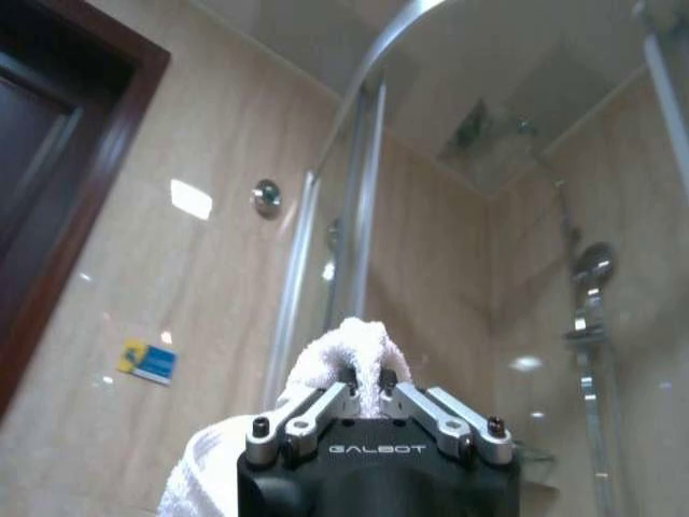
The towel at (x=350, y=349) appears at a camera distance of 0.21 metres.
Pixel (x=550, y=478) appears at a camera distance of 0.97 metres.
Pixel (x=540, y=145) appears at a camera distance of 1.17 metres.
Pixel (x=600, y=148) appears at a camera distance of 1.01 metres.
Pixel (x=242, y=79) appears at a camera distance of 1.25 metres.
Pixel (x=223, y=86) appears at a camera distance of 1.21 metres.
